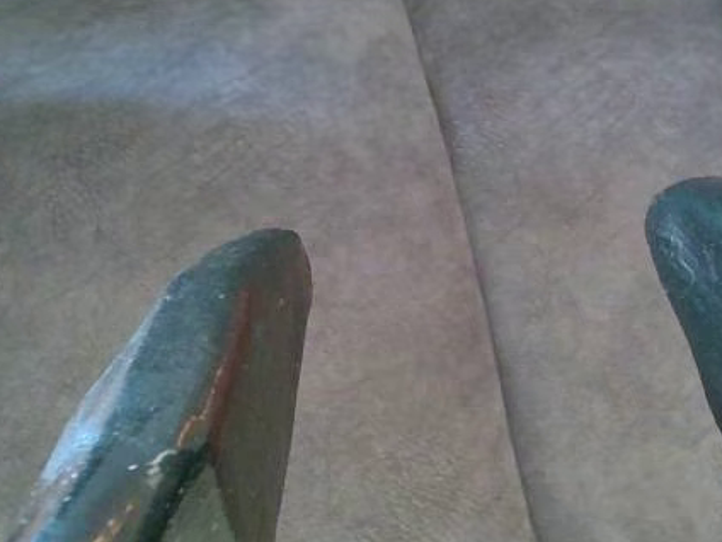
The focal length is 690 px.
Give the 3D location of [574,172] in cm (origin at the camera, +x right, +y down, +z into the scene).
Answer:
(12.5, -5.8, 39.3)

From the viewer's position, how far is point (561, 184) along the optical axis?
0.391 m

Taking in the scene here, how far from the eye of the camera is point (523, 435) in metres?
0.341

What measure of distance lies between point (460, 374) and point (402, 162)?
13.6cm

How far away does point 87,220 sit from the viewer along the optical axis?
1.259 ft

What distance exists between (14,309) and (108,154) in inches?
4.14

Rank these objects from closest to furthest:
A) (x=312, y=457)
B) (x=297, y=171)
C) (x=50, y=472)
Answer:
(x=50, y=472) → (x=312, y=457) → (x=297, y=171)

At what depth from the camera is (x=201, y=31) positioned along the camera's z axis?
1.579 ft

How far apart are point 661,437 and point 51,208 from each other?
0.342 m

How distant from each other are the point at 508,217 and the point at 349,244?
0.305 ft

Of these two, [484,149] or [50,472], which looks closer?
[50,472]

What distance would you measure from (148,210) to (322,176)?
0.097 m

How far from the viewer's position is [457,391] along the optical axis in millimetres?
347

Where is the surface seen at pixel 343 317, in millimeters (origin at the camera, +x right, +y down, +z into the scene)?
(-8, 23, 354)

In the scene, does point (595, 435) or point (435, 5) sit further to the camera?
point (435, 5)

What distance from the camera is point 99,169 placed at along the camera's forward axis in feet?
1.325

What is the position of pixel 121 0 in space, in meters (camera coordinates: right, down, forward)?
(-0.175, -0.199, 0.514)

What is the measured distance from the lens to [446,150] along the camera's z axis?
424mm

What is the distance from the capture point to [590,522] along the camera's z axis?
0.325 m

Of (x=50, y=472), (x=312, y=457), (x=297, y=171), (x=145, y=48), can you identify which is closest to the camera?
(x=50, y=472)

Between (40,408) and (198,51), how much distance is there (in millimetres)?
253

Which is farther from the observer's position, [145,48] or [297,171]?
[145,48]

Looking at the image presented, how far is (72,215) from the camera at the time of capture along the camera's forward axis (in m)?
0.387
